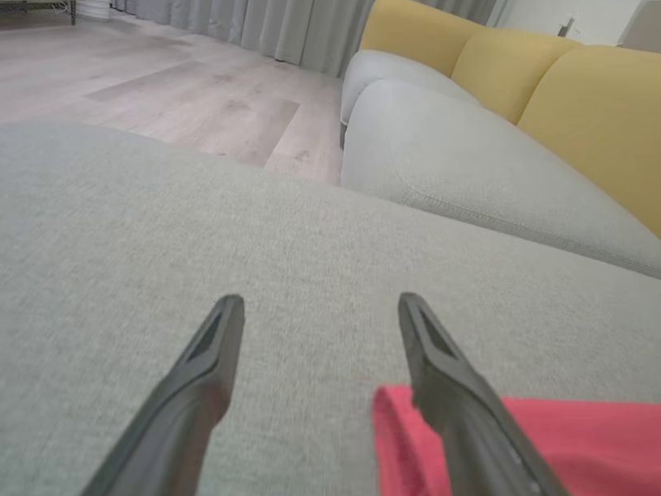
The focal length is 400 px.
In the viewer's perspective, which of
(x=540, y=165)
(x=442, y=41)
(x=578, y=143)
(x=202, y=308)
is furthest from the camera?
(x=442, y=41)

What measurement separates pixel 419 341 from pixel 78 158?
0.322 metres

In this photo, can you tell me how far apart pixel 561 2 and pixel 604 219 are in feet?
6.816

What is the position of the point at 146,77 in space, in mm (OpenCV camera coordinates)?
(-863, -802, 1876)

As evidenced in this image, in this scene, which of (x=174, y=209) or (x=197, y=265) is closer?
(x=197, y=265)

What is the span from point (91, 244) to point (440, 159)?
0.589 metres

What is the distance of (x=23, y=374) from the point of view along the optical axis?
0.147m

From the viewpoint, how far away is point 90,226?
233mm

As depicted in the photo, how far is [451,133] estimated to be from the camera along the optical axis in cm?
85.4

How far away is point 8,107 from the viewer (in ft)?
3.948

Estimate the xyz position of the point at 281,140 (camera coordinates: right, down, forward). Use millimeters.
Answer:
(-206, -444, 1674)

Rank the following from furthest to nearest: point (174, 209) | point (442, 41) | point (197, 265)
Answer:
point (442, 41)
point (174, 209)
point (197, 265)

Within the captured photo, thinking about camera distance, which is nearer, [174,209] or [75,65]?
[174,209]

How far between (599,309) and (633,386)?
86mm

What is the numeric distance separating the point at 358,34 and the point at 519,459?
3715mm

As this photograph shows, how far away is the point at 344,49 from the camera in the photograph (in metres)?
3.388

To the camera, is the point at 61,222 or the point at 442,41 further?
the point at 442,41

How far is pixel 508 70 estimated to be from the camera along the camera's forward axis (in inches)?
69.63

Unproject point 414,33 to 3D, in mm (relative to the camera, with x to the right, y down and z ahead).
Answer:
(512, -1310, 2511)

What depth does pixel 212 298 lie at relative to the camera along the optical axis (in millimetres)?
209

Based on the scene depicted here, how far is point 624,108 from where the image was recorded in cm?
102.8

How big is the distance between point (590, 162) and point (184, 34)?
3087mm

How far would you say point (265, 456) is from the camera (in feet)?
0.483
